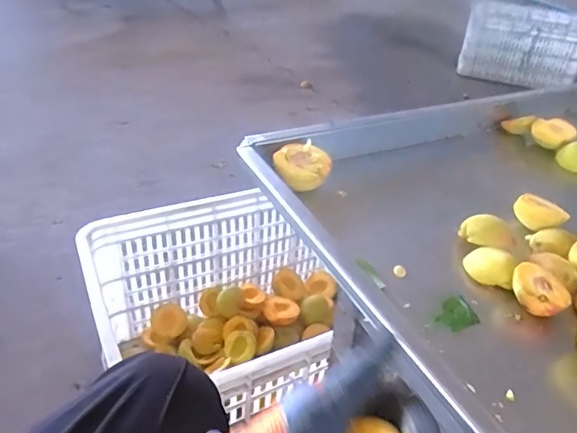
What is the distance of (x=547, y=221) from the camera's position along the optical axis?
602 mm

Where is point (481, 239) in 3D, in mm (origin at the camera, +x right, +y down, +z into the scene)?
(223, 27, 569)

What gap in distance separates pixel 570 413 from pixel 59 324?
0.90 m

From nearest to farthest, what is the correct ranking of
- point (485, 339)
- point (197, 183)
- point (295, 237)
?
point (485, 339), point (295, 237), point (197, 183)

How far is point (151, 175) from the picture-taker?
1.39 metres

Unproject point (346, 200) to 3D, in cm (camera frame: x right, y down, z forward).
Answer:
(7.6, -2.1, 64.9)

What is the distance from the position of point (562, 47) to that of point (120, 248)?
2.06m

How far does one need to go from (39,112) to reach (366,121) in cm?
122.0

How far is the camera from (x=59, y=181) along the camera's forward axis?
1.32 metres

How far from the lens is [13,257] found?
1.07m

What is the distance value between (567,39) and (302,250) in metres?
1.77

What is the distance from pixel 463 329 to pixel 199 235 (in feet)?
1.66

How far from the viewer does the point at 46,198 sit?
4.085ft

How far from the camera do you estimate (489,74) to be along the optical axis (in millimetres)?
2229

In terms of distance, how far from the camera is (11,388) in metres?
0.92

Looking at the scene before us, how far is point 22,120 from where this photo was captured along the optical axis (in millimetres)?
1551

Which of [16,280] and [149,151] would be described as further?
[149,151]

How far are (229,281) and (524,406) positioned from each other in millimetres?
612

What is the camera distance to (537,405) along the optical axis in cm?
43.1

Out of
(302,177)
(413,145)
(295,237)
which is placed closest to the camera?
(302,177)

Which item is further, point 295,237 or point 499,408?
point 295,237

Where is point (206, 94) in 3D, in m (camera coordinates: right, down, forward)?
(-0.289, -0.432, 1.768)

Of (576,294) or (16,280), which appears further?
(16,280)
